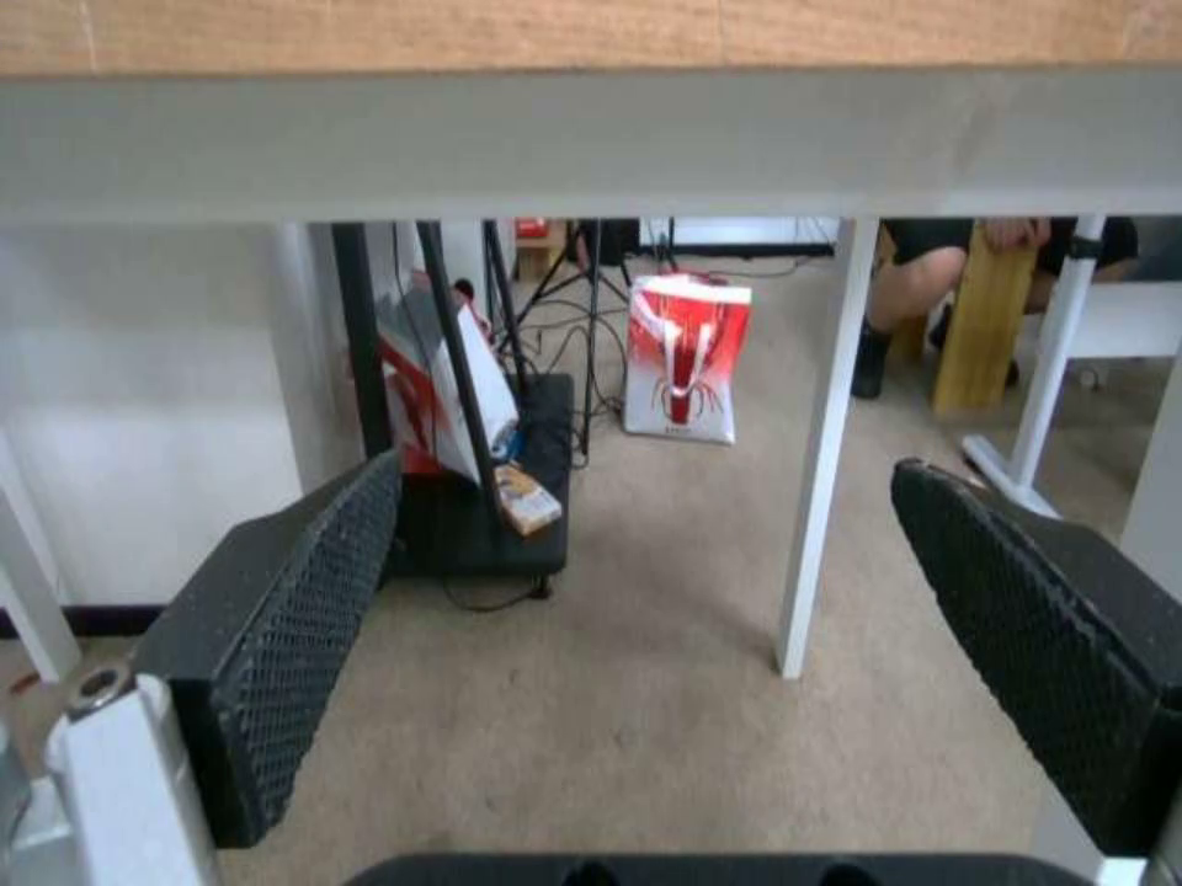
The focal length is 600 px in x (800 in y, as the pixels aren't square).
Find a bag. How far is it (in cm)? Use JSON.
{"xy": [687, 321], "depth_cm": 146.1}
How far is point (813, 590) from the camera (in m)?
0.882
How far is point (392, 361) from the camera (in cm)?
108.5
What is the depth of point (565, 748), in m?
0.887
